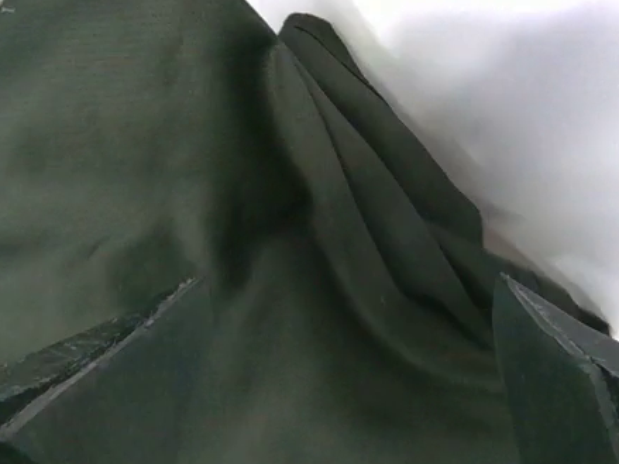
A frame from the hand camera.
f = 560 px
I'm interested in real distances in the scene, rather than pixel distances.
Q: What is the direct line distance between point <315, 83> and point <322, 363>?
A: 0.100 m
Q: Ranking point <325, 326> and point <114, 327> by distance from the camera, which comes out farther?
A: point <325, 326>
Q: Is distance camera to point <281, 322> smaller than 0.4 m? (Y/N)
A: Y
Q: camera to point <475, 281> distance pls
A: 0.193 m
Q: what is distance between point <475, 281> and point <114, 327>
A: 0.127 m
Q: Camera distance of point <415, 391>?
A: 0.204 m
